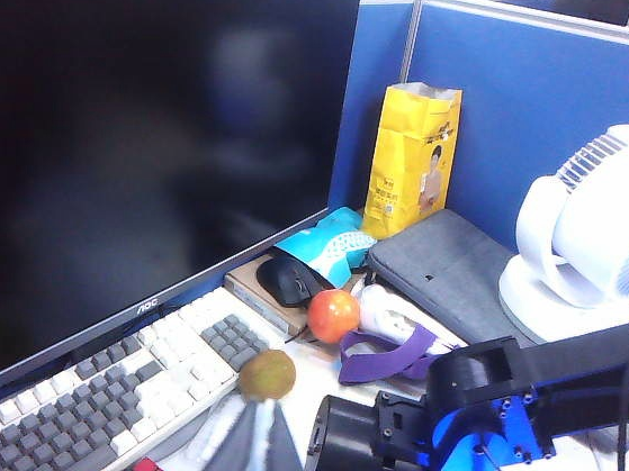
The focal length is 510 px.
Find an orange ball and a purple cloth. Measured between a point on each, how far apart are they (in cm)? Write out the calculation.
Orange ball: at (332, 308), depth: about 71.2 cm
Purple cloth: at (407, 359), depth: about 65.2 cm
Offset across the image: about 10.7 cm
Depth offset = 71.2 - 65.2 = 6.0 cm
Straight-line distance = sqrt(offset across the image^2 + depth offset^2) = sqrt(10.7^2 + 6.0^2) = 12.3 cm
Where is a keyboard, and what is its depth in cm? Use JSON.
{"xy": [95, 417], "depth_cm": 55.5}
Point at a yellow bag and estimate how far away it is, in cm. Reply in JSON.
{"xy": [420, 114], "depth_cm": 84.1}
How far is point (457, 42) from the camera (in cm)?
92.1
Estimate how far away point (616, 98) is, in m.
0.759
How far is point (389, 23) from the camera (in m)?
0.911
